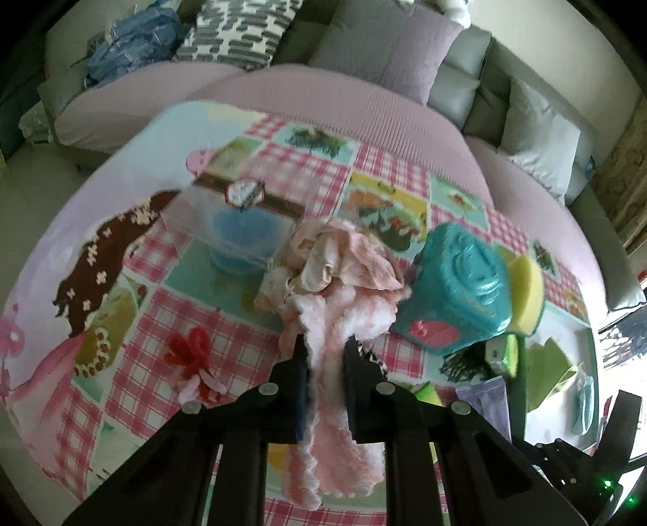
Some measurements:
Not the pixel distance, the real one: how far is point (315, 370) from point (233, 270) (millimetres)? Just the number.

127

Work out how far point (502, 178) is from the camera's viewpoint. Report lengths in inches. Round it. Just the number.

21

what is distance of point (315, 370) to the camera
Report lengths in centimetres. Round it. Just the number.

9

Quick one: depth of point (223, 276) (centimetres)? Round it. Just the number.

20

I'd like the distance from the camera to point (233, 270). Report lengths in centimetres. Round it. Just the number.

19

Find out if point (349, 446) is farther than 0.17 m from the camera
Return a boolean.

false

